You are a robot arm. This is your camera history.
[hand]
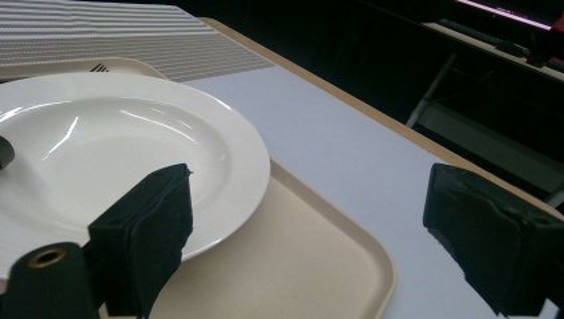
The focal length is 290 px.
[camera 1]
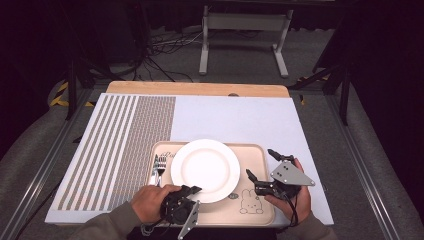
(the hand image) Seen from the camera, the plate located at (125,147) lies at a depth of 9.6 inches.
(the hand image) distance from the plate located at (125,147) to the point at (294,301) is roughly 7.2 inches
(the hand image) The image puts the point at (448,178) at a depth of 3.3 inches.
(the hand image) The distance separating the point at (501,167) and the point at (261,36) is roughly 59.1 inches.
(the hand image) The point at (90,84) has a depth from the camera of 9.8 inches.
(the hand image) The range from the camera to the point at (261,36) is 66.2 inches.
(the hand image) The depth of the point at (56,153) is 8.6 inches.
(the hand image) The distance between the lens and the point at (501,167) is 59.7 inches.
